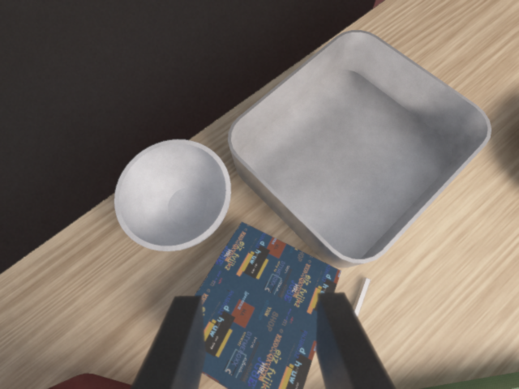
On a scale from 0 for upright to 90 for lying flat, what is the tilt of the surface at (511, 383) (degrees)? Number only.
0
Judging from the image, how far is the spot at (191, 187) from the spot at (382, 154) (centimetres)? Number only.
18
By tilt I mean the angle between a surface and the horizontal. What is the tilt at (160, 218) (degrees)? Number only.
47
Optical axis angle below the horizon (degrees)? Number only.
72
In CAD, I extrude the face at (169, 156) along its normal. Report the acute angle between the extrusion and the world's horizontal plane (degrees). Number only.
23
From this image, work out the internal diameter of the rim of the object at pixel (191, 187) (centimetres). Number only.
9
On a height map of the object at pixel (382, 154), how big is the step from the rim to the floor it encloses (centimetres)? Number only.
5
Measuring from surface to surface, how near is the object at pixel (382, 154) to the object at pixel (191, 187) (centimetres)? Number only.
1
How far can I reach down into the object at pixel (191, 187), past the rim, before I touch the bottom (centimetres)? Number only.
4
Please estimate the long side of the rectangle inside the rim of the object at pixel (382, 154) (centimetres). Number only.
17
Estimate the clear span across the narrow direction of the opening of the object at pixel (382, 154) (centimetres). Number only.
15
